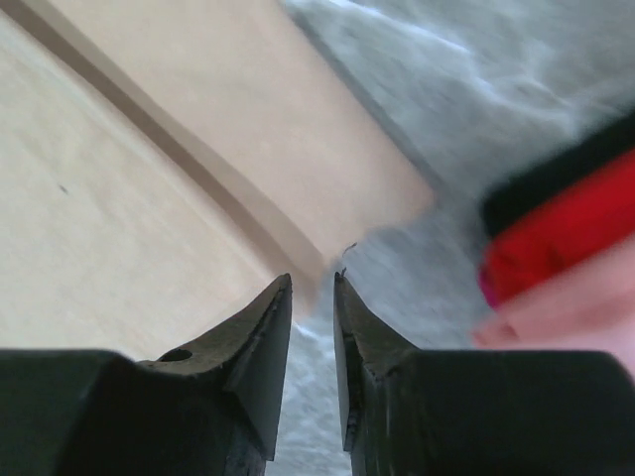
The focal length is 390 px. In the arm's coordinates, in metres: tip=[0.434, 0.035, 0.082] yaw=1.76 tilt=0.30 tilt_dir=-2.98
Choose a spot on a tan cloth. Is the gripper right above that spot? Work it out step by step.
Tan cloth: at (225, 79)
Where the gripper would land: (315, 199)
Error right in the image ≈ -0.039 m
Error up in the image ≈ 0.060 m
Image right, in the arm's axes = (cos(yaw), sin(yaw)) = (cos(1.76), sin(1.76)) = (-0.188, 0.982)
Image up, in the arm's axes = (-sin(yaw), cos(yaw)) = (-0.982, -0.188)
Move = error right × image right + error up × image up = -0.039 × (-0.188, 0.982) + 0.060 × (-0.982, -0.188) = (-0.052, -0.050) m
Target = tip + move = (0.434, 0.035) + (-0.052, -0.050) = (0.382, -0.015) m
Distance to move = √((-0.052)² + (-0.050)²) = 0.072 m
Lined up (within 0.02 m)? 0.072 ≥ 0.02, so no
